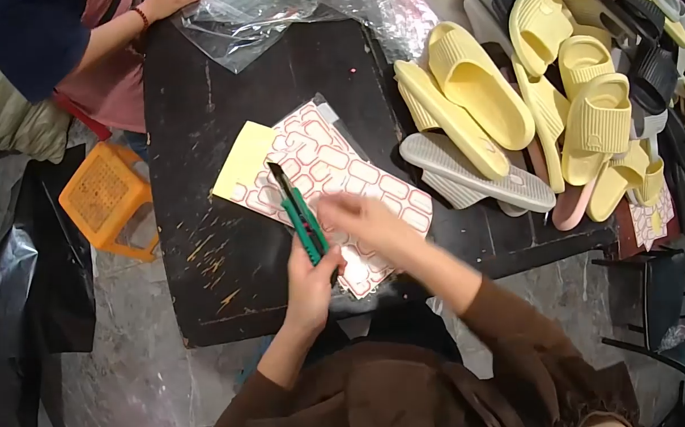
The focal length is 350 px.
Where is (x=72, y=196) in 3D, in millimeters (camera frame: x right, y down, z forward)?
(-893, -89, 899)

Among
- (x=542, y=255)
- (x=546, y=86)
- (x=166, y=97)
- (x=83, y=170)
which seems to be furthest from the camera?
(x=83, y=170)

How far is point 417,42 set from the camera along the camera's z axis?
1.977 ft

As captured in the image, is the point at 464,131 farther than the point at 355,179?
No

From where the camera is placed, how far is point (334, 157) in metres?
0.56

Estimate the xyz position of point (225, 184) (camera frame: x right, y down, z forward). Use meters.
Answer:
(-0.186, -0.049, 0.534)

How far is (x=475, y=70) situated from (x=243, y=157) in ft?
1.33

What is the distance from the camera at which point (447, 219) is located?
59.8cm

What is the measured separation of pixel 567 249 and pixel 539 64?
39.5 centimetres

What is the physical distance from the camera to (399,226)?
1.285 feet

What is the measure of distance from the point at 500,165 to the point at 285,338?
0.40 metres

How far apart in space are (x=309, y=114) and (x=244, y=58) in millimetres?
167

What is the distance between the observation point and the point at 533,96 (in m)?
0.46

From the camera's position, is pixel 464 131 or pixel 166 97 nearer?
pixel 464 131

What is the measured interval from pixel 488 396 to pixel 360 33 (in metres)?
0.64

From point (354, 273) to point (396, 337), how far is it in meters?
0.26

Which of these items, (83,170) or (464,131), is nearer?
(464,131)

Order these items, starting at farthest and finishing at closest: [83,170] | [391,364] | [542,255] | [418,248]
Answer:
[83,170], [542,255], [418,248], [391,364]

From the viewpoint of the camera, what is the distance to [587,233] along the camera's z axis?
63.7 cm

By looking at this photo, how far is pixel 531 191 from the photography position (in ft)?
1.72

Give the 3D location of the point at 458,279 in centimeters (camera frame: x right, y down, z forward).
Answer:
(13.3, 7.3, 37.6)

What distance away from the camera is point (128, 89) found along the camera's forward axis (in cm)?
66.3

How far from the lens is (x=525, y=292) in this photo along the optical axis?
151.6cm
